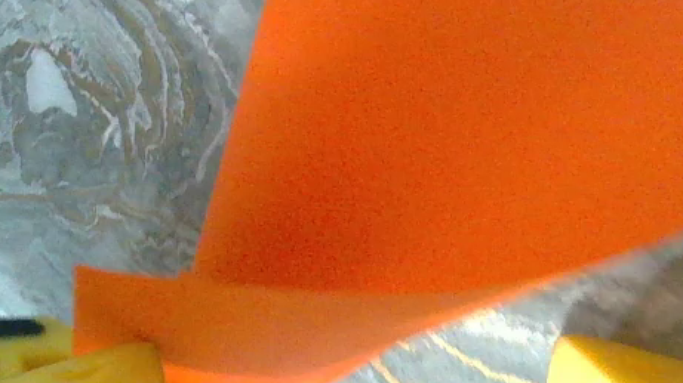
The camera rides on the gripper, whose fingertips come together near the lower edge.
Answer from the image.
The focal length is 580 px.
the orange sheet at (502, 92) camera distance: 8.7cm
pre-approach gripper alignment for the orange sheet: 2.2cm to the right, 4.3cm up
